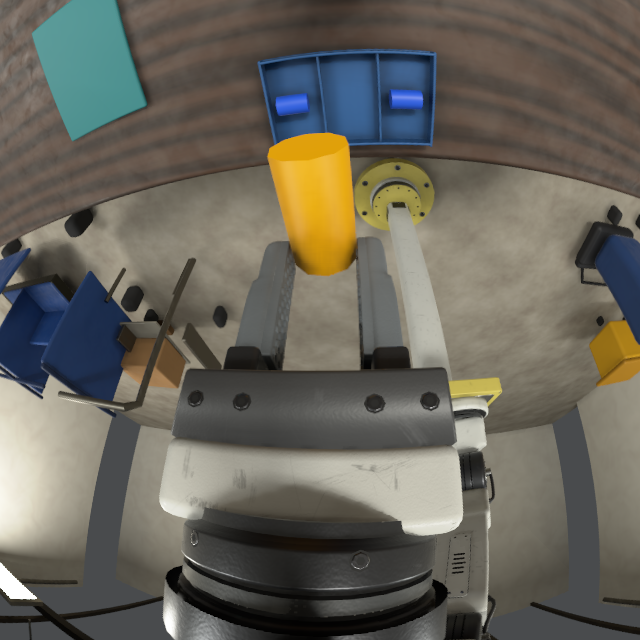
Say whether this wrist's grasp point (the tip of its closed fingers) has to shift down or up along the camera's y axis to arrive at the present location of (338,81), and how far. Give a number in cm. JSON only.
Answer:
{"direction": "up", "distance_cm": 28.1}

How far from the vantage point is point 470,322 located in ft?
6.48

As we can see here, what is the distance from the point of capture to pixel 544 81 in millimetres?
245

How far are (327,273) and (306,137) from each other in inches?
2.12

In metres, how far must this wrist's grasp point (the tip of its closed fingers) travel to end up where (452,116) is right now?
0.38

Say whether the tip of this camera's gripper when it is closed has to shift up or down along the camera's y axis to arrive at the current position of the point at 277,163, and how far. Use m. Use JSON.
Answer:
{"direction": "up", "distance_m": 0.021}

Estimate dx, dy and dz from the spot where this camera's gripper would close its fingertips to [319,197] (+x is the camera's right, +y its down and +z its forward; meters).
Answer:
(-0.002, -0.011, -0.035)

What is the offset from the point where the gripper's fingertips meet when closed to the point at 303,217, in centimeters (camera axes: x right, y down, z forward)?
(-0.8, -0.6, -2.8)

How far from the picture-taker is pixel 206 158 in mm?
402

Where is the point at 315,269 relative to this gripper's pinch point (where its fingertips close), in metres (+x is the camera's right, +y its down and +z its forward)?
(-0.004, 0.009, -0.008)

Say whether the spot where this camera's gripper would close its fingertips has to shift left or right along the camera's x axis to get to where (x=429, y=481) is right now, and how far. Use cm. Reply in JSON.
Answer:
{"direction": "right", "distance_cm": 2.0}

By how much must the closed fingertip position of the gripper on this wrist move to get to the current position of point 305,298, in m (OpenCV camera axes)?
(-0.092, -0.105, 1.735)

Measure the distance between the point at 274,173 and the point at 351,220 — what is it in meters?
0.03

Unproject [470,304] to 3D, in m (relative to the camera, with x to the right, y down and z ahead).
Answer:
(0.998, -0.103, 1.821)

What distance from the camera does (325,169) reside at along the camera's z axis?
8.5 centimetres

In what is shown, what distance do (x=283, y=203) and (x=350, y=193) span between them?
0.94 inches

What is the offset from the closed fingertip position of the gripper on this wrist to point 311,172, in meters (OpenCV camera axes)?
(-0.005, -0.016, -0.043)

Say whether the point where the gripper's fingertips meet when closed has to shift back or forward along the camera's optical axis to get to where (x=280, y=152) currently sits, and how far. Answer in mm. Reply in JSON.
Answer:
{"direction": "back", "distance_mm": 39}

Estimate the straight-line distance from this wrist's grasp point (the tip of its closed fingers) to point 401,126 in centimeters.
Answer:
34.7

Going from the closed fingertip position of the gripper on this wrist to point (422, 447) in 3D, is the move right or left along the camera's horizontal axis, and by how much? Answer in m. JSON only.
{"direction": "right", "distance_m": 0.020}
